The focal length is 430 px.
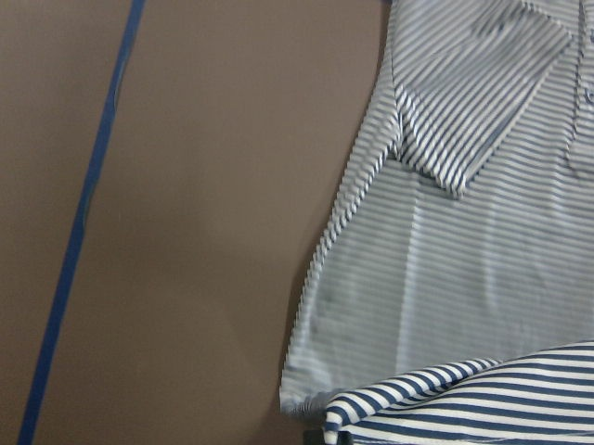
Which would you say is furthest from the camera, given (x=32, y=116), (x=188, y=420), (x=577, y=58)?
(x=577, y=58)

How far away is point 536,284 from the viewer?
13.15 inches

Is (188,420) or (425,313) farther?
(425,313)

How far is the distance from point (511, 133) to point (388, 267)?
0.152 metres

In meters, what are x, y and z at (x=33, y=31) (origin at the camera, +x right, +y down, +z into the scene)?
(-0.206, -0.151, 0.335)

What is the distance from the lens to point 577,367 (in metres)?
0.273

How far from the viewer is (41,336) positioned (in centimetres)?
30.6

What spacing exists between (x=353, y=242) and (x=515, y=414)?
0.152 metres

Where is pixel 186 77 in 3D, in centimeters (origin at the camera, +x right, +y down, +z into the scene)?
(-8.8, -11.6, 34.0)

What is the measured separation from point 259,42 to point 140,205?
0.160 meters

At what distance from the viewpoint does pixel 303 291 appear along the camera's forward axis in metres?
0.324

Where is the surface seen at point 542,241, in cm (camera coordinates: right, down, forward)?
(19.3, 1.3, 34.0)

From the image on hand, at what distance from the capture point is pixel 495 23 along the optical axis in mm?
362

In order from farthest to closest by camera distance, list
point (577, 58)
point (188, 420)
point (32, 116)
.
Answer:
point (577, 58), point (32, 116), point (188, 420)

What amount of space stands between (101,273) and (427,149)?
0.874 ft

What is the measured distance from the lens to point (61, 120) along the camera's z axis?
328mm

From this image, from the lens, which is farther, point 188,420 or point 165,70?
point 165,70

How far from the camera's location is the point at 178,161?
330 mm

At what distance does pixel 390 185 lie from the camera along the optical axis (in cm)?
33.9

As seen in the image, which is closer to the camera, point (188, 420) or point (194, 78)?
point (188, 420)

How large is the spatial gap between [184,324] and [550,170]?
0.312 meters

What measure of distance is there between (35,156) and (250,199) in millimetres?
164

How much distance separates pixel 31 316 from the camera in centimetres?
30.8
